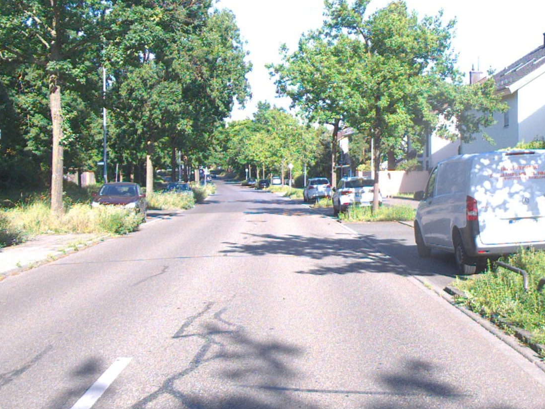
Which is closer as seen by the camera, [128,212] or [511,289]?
[511,289]

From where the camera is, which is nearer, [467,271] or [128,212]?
[467,271]

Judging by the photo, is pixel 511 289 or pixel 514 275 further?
pixel 514 275

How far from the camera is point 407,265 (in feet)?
48.1

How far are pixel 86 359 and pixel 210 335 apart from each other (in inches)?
57.2

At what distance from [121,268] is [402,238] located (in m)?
8.64

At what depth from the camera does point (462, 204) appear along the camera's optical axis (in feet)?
42.1

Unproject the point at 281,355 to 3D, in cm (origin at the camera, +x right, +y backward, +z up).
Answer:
(8, -711, -126)

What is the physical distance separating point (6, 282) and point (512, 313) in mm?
8843

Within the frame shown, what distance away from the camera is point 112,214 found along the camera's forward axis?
2409cm

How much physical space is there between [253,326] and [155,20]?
17.4m

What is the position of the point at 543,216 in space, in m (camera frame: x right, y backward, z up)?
(4.28, -12.52, -0.18)

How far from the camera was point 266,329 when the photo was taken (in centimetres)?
823

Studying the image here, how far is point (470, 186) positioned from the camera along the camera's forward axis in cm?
1245

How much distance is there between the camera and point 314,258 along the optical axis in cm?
1593

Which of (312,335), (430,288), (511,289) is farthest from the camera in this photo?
(430,288)

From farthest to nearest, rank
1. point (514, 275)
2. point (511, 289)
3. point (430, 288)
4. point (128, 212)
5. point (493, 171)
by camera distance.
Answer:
point (128, 212) > point (493, 171) > point (430, 288) > point (514, 275) > point (511, 289)

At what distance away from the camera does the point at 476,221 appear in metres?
12.3

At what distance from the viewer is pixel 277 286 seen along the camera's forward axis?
1161 cm

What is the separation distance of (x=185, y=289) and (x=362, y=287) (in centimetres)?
250

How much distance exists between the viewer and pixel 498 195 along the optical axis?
40.5 feet

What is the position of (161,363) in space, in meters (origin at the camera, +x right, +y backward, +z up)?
(-0.93, -6.86, -1.27)

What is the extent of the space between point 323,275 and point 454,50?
18286mm
